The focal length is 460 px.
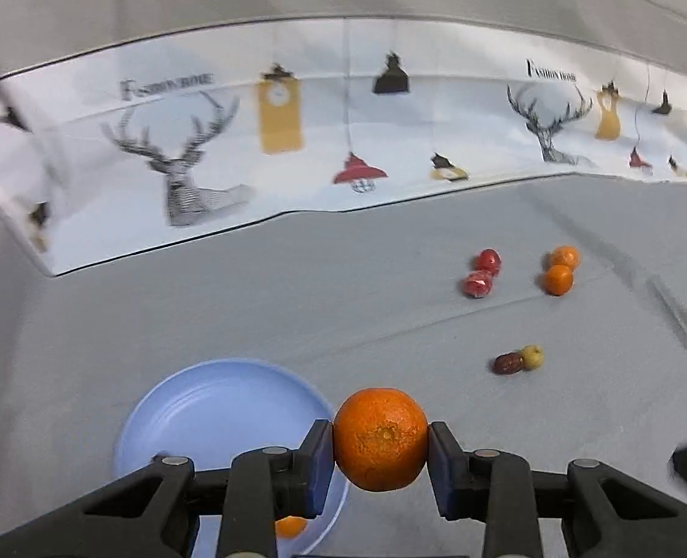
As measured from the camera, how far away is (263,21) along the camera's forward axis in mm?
543

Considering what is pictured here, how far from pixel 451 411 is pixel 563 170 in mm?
510

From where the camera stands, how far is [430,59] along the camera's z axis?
2.047 feet

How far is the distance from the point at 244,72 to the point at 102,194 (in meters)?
0.254

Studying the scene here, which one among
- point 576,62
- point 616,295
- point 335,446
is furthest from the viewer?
point 576,62

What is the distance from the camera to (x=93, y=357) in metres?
0.424

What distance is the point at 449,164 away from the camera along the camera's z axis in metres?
0.684

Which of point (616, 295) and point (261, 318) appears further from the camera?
point (616, 295)

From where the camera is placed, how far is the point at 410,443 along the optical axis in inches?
5.16

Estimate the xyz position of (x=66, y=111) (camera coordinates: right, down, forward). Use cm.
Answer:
(-36.9, -22.8, 49.6)

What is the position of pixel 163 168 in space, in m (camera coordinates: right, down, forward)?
(-0.251, -0.156, 0.592)

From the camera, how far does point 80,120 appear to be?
1.674 ft

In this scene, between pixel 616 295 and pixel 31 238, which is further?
pixel 616 295

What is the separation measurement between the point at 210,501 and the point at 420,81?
0.666m

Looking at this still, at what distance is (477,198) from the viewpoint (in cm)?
63.7

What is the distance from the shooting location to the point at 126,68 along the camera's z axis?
0.519 meters

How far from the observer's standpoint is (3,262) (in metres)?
0.396

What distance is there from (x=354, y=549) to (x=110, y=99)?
0.597 metres

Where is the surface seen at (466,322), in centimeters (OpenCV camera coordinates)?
(13.5, 4.7, 48.7)

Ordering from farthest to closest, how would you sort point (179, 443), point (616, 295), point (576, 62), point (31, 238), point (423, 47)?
point (576, 62) → point (423, 47) → point (616, 295) → point (31, 238) → point (179, 443)

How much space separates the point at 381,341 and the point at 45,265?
42.5 cm

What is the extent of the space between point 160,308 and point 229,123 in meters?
0.286

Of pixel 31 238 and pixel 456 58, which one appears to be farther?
pixel 456 58
